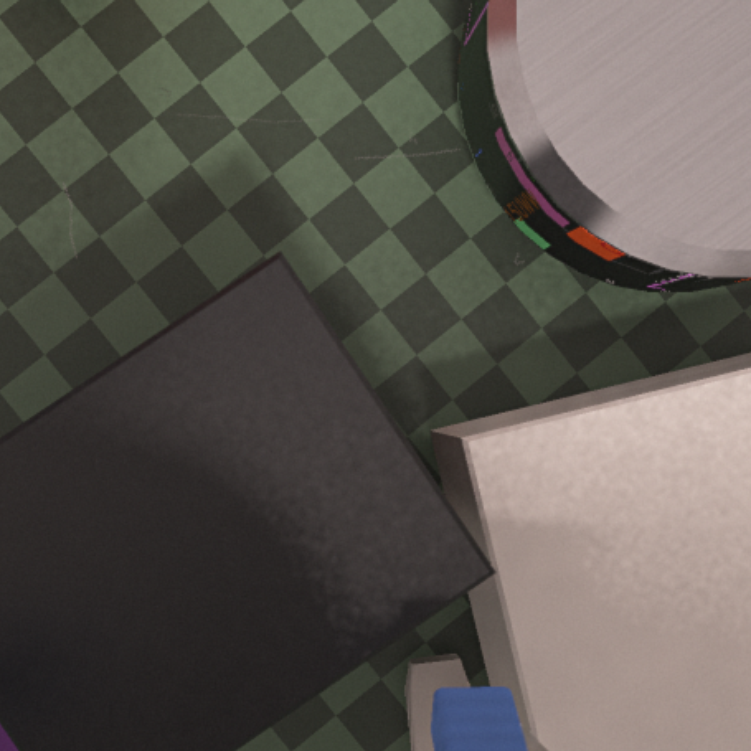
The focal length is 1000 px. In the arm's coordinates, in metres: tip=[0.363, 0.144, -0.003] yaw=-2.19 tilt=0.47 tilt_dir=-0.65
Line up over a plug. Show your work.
Plug: pixel (420, 710)
Where the gripper would land: (212, 674)
Gap right in the picture: about 0.038 m
Gap up in the picture: about -0.024 m
Picture right, in the arm's axes = (cos(yaw), sin(yaw)) = (cos(-2.19), sin(-2.19)) = (-0.580, -0.814)
Picture up, in the arm's axes = (-sin(yaw), cos(yaw)) = (0.814, -0.580)
Move = gap right * picture right + gap up * picture up = 0.038 * (-0.580, -0.814) + (-0.024) * (0.814, -0.580) = (-0.042, -0.017) m
Goal = tip + move = (0.363, 0.144) + (-0.042, -0.017) = (0.321, 0.127) m
Length of the move = sqrt((-0.042)^2 + (-0.017)^2) = 0.045 m
Lined up before the move (within 0.02 m)? 0.045 >= 0.02, so no
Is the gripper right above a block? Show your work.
Block: pixel (184, 545)
Where the gripper would land: (212, 674)
Gap right in the picture: about -0.003 m
Gap up in the picture: about 0.018 m
Picture right, in the arm's axes = (cos(yaw), sin(yaw)) = (cos(-2.19), sin(-2.19)) = (-0.580, -0.814)
Picture up, in the arm's axes = (-sin(yaw), cos(yaw)) = (0.814, -0.580)
Move = gap right * picture right + gap up * picture up = -0.003 * (-0.580, -0.814) + 0.018 * (0.814, -0.580) = (0.016, -0.008) m
Goal = tip + move = (0.363, 0.144) + (0.016, -0.008) = (0.379, 0.136) m
Length of the move = sqrt(0.016^2 + (-0.008)^2) = 0.018 m
Lined up (within 0.02 m)? 0.018 < 0.02, so yes
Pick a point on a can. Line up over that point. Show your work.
Can: pixel (656, 134)
Where the gripper would land: (212, 674)
Gap right in the picture: about 0.073 m
Gap up in the picture: about 0.083 m
Picture right, in the arm's axes = (cos(yaw), sin(yaw)) = (cos(-2.19), sin(-2.19)) = (-0.580, -0.814)
Picture up, in the arm's axes = (-sin(yaw), cos(yaw)) = (0.814, -0.580)
Move = gap right * picture right + gap up * picture up = 0.073 * (-0.580, -0.814) + 0.083 * (0.814, -0.580) = (0.025, -0.108) m
Goal = tip + move = (0.363, 0.144) + (0.025, -0.108) = (0.388, 0.036) m
Length of the move = sqrt(0.025^2 + (-0.108)^2) = 0.111 m
Lined up before the move (within 0.02 m)? 0.111 >= 0.02, so no
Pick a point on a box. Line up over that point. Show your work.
Box: pixel (662, 573)
Where the gripper would land: (212, 674)
Gap right in the picture: about 0.075 m
Gap up in the picture: about 0.009 m
Picture right, in the arm's axes = (cos(yaw), sin(yaw)) = (cos(-2.19), sin(-2.19)) = (-0.580, -0.814)
Picture up, in the arm's axes = (-sin(yaw), cos(yaw)) = (0.814, -0.580)
Move = gap right * picture right + gap up * picture up = 0.075 * (-0.580, -0.814) + 0.009 * (0.814, -0.580) = (-0.036, -0.066) m
Goal = tip + move = (0.363, 0.144) + (-0.036, -0.066) = (0.327, 0.078) m
Length of the move = sqrt((-0.036)^2 + (-0.066)^2) = 0.075 m
Lined up before the move (within 0.02 m)? 0.075 >= 0.02, so no
